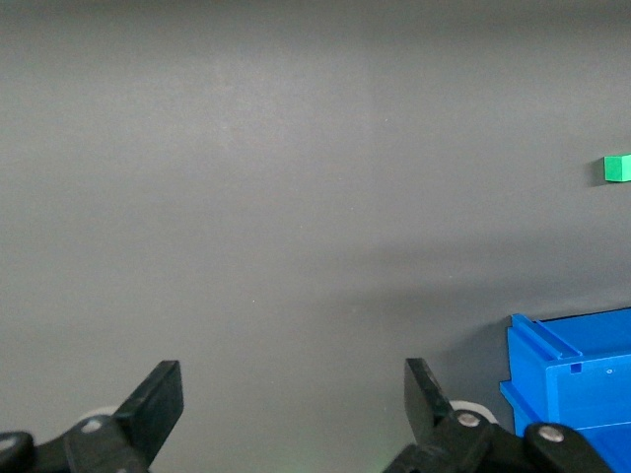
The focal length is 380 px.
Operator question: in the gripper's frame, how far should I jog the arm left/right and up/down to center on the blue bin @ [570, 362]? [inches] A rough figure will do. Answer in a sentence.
To center the blue bin @ [570, 362] on the tool axis, the gripper moves 12 in right and 4 in down.

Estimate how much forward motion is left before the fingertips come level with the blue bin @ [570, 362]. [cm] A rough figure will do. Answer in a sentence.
In the pointing direction, the distance still to close between the jaws and the blue bin @ [570, 362] is 28 cm.

